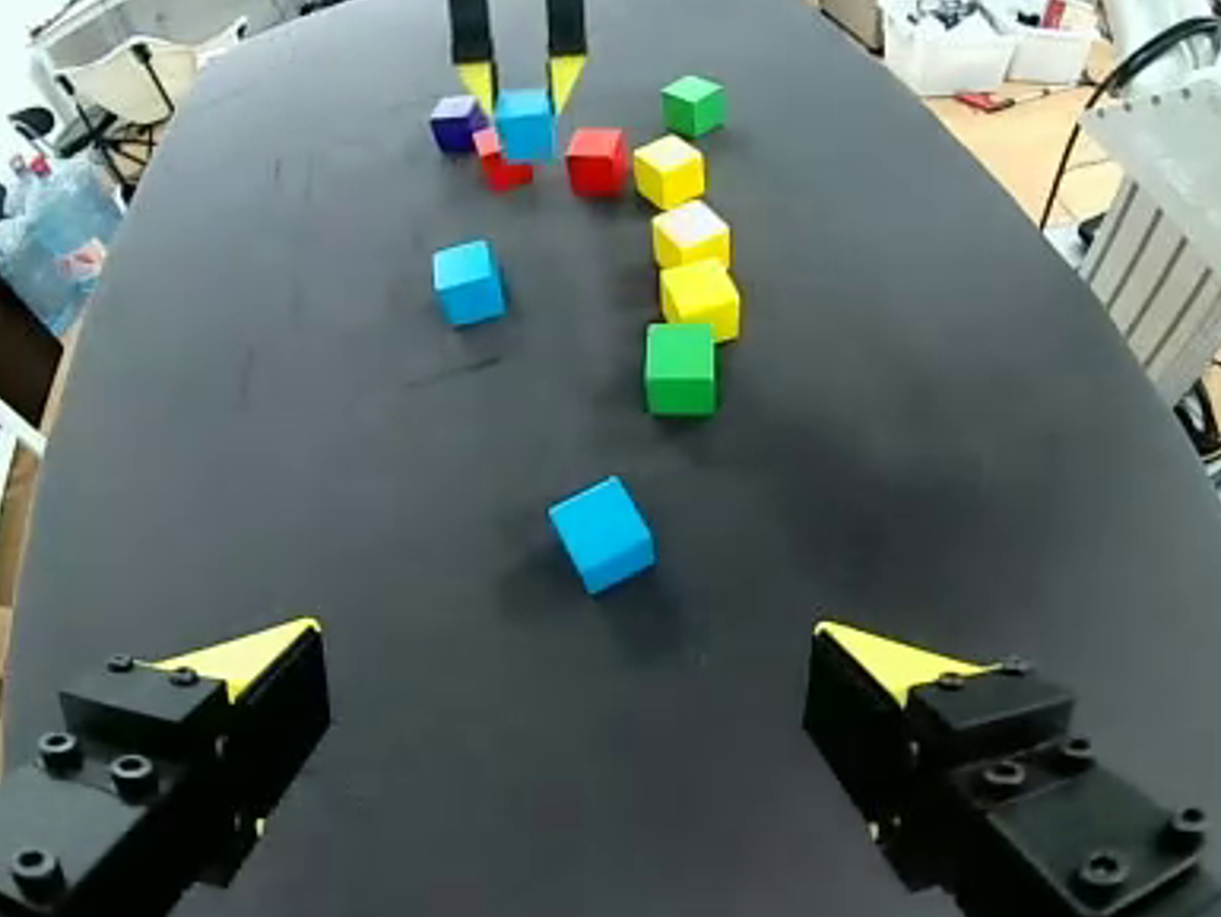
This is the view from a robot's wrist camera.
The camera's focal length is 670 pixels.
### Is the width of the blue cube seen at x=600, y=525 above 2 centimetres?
Yep

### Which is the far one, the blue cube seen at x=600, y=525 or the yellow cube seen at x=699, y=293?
The yellow cube

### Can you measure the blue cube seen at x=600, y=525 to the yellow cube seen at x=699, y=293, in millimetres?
122 millimetres

